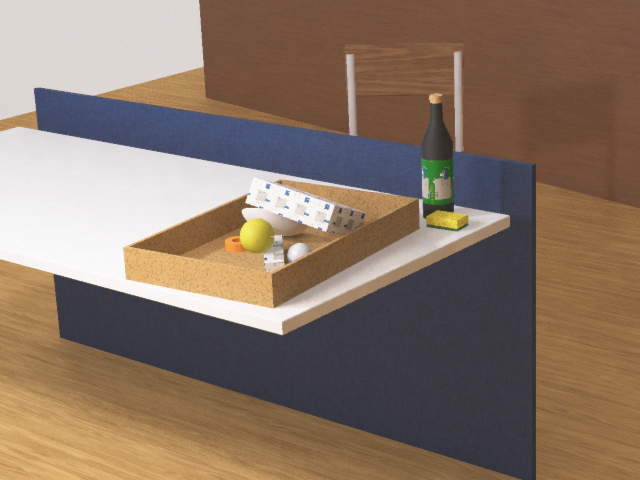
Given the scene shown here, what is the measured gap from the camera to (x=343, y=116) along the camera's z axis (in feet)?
24.822

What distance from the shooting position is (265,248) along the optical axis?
3272 mm

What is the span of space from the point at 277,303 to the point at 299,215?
0.273 meters

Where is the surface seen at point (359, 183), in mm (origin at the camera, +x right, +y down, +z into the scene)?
(106, -152, 4005)

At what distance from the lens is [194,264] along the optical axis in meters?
3.161

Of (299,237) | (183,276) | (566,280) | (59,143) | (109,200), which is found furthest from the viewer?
(566,280)

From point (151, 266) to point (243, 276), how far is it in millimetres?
250

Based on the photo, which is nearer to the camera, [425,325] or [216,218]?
[216,218]

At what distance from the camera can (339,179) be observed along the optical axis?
4.047 metres

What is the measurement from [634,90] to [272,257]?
10.348 ft

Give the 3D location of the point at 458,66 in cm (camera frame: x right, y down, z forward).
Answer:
(48.7, -61.1, 524.9)

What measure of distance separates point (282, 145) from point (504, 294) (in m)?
0.785

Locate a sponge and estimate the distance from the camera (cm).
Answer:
[447,220], 351.3 cm

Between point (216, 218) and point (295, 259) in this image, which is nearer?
point (295, 259)

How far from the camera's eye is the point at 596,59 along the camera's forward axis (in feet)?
20.163

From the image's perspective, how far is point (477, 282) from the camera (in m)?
3.838

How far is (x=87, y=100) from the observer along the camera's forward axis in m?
4.627

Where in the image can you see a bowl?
(275,221)

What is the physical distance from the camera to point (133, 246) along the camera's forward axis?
3280 mm
